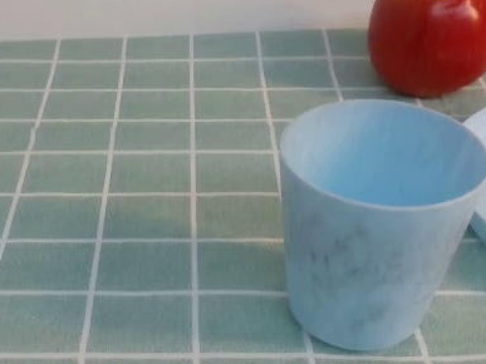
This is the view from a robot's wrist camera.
Q: Sanity check: how long is the cup really?
A: approx. 4.2 inches
Q: Jaw opening for the cup?
A: approx. 2.8 inches
Q: Please tell me the depth of the cup as seen from the camera.
A: approx. 10.9 inches
